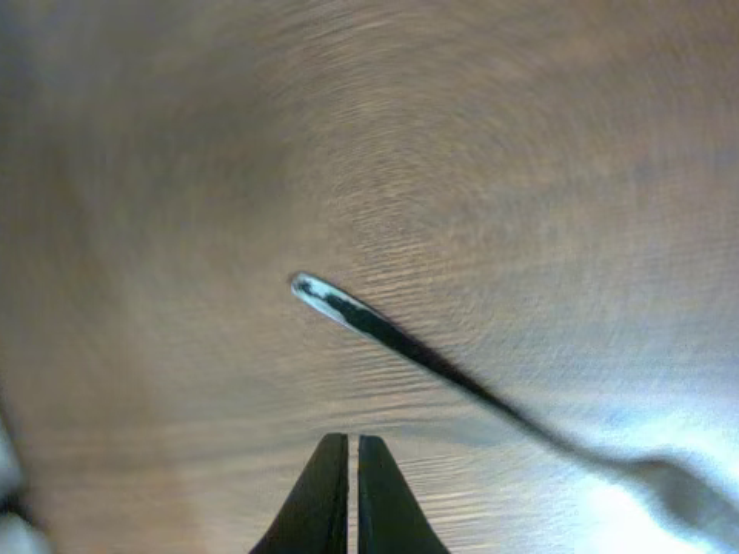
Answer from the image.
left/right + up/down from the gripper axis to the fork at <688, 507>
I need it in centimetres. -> To center the fork at <688, 507> on the tool axis, the gripper moves 12.5 centimetres to the right and 8.3 centimetres down.
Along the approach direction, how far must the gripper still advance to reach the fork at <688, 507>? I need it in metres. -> The fork at <688, 507> is 0.060 metres ahead.
